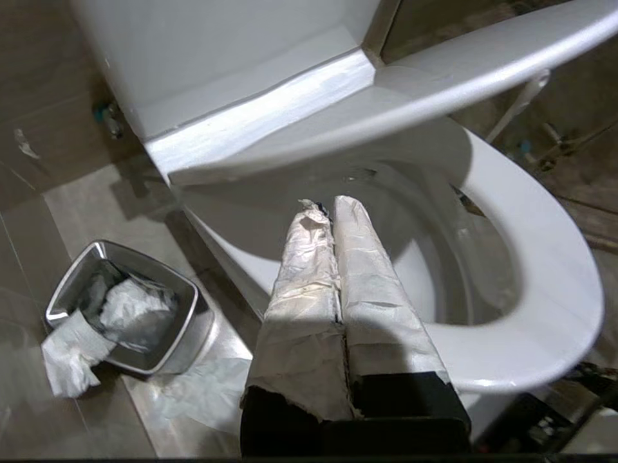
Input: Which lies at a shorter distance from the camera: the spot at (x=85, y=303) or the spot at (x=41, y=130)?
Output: The spot at (x=85, y=303)
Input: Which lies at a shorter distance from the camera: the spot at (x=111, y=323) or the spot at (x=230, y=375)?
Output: The spot at (x=111, y=323)
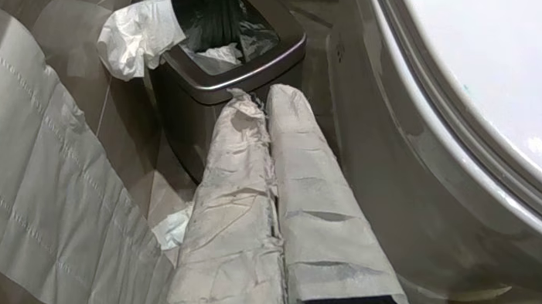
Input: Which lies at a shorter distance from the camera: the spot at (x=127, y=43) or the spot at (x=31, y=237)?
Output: The spot at (x=31, y=237)
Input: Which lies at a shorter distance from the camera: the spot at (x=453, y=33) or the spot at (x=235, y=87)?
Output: The spot at (x=453, y=33)
